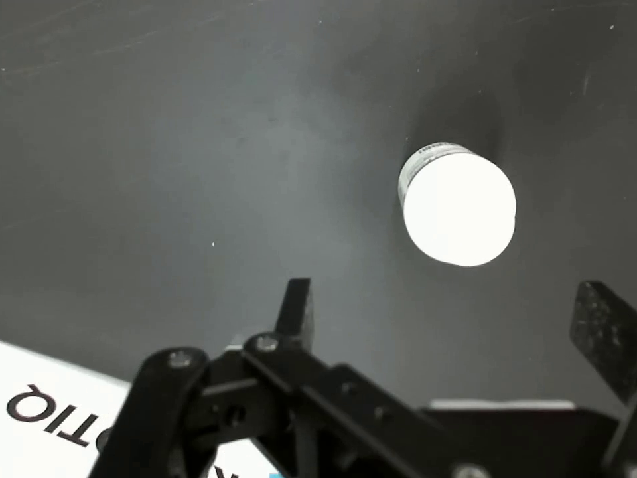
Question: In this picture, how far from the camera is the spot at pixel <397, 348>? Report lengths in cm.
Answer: 34.6 centimeters

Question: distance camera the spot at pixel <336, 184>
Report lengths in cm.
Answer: 31.4 centimeters

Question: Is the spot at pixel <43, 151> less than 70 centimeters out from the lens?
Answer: yes

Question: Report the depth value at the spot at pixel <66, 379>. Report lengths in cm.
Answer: 37.5 centimeters

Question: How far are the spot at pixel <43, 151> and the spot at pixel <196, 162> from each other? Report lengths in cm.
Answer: 10.0 centimeters

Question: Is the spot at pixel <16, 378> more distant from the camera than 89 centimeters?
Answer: no

